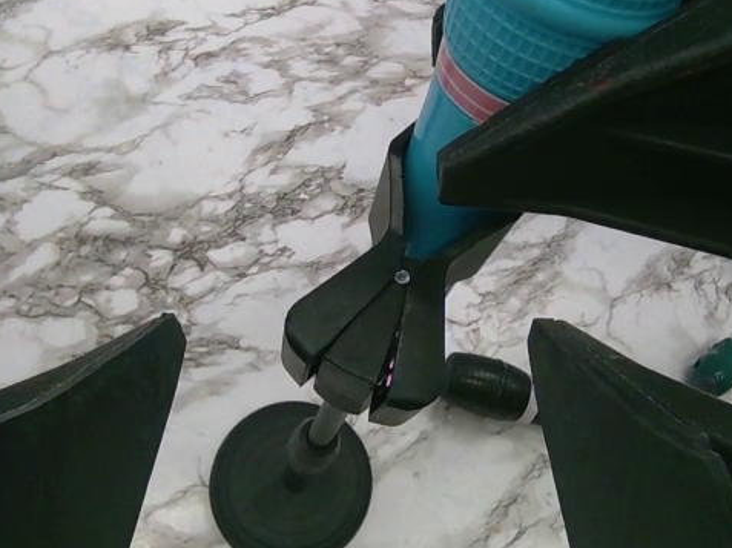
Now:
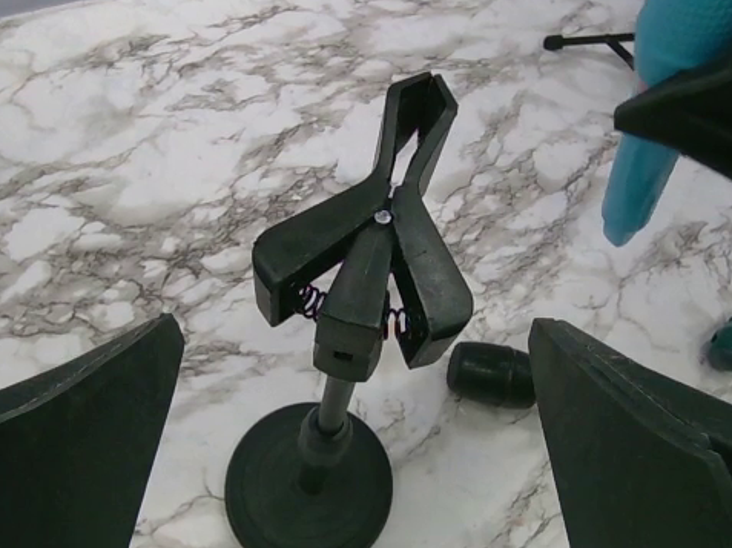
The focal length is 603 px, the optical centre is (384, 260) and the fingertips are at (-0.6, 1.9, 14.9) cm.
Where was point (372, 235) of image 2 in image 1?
[394, 293]
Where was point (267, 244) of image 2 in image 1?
[303, 312]
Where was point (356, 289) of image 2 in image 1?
[363, 340]
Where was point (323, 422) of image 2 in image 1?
[313, 436]
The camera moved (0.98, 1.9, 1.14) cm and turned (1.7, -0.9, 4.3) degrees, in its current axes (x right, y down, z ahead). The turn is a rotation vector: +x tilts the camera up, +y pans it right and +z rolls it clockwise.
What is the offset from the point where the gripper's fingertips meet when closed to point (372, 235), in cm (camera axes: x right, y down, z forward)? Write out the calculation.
Match in image 1: (394, 293)
Lens distortion: small
Corrected for the turn = (394, 293) rotated by (-1.7, 0.9, -4.3) degrees = (407, 310)
Parallax in y = 310 - 235 = 75 px
Pixels from centre = 310 - 260 = 50 px
Depth = (focal length × move down - pixels from centre × move ahead) / parallax = (603 × 1.9 - 50 × 1.14) / 75 = (1145.7 - 57) / 75 = 1088.7 / 75 = 14.5 cm
Right of the camera = (x - centre x) × depth / focal length = (372 - 384) × 14.5 / 603 = -0.3 cm
Down from the camera = (y - centre y) × depth / focal length = (235 - 260) × 14.5 / 603 = -0.6 cm
From the fingertips = (right, down, depth) - fingertips = (-0.3, -0.6, 14.5) - (-0.6, 1.9, 14.9) = (0.3, -2.5, -0.4) cm
Is that point where the fingertips would close? no
